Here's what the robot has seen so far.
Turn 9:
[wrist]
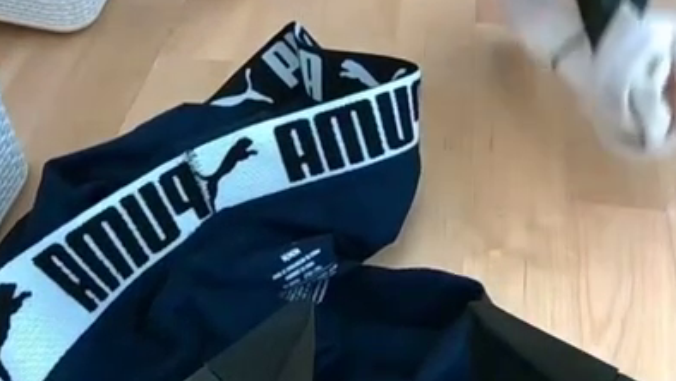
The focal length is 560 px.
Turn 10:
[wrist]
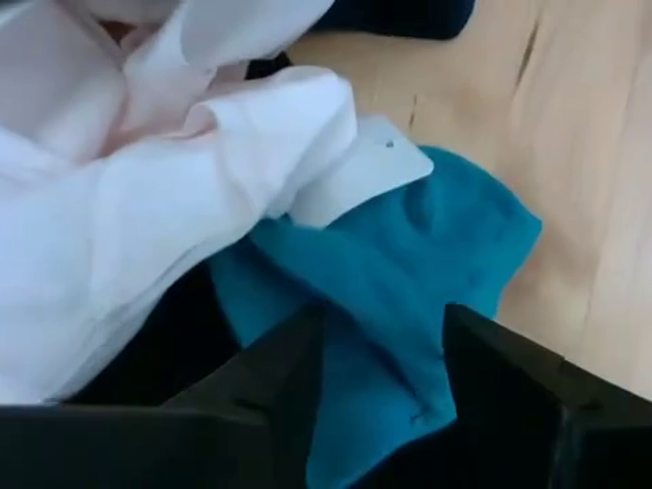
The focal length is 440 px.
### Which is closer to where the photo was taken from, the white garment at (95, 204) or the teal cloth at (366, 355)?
The white garment.

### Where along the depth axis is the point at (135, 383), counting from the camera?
Roughly 13.7cm.

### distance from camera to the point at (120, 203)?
Roughly 9.2cm.

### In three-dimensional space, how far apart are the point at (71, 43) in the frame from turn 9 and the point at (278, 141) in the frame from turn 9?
Roughly 19.8cm.

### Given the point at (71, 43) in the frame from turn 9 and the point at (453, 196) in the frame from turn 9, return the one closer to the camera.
The point at (453, 196) in the frame from turn 9.

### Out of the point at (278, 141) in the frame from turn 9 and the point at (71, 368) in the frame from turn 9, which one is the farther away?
The point at (278, 141) in the frame from turn 9.

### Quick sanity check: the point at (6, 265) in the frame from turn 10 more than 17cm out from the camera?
No.

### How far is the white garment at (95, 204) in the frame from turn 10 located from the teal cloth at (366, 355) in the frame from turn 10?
Roughly 8.0cm.

